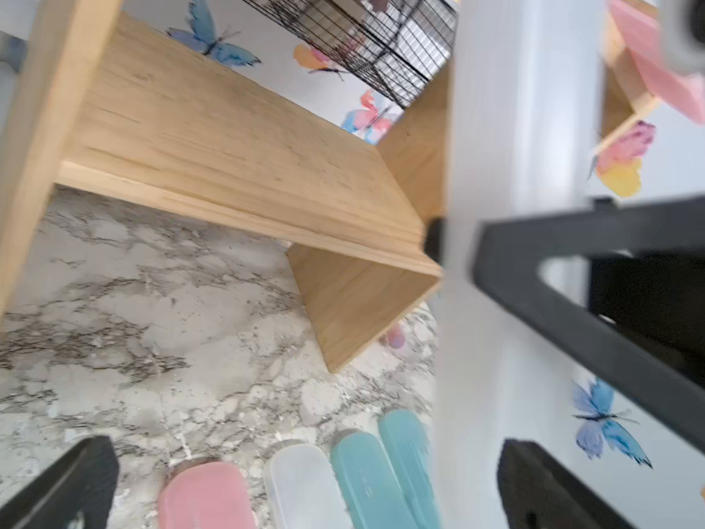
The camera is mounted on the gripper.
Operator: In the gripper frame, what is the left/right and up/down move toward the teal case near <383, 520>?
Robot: 83 mm right; 370 mm down
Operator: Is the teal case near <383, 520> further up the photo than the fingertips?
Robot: no
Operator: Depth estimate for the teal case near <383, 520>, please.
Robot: 437 mm
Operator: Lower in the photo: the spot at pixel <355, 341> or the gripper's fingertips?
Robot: the gripper's fingertips
